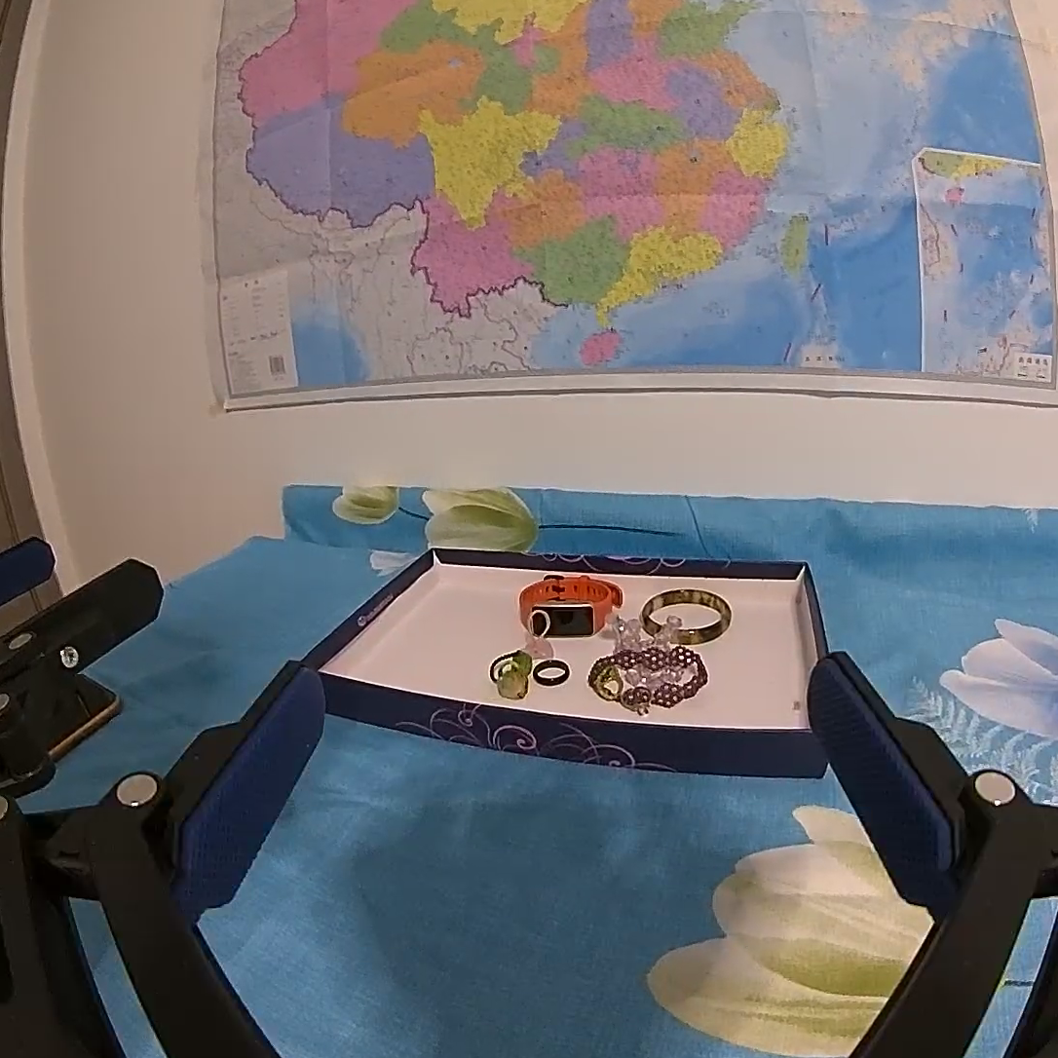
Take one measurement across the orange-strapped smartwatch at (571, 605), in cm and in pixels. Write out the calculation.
Actual size ≈ 6.8 cm
Edge pixels: (519, 605), (619, 605)
Size in pixels = 619 - 519 = 100 px
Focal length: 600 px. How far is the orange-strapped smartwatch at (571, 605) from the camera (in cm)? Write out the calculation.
Depth = focal length * actual size / size in pixels = 600 * 6.8 / 100 = 40.8 cm
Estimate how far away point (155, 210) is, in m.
0.645
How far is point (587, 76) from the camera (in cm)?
42.8
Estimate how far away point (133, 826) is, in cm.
5.3
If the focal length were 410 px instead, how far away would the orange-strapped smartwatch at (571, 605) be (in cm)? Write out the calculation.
Depth = focal length * actual size / size in pixels = 410 * 6.8 / 100 = 27.9 cm
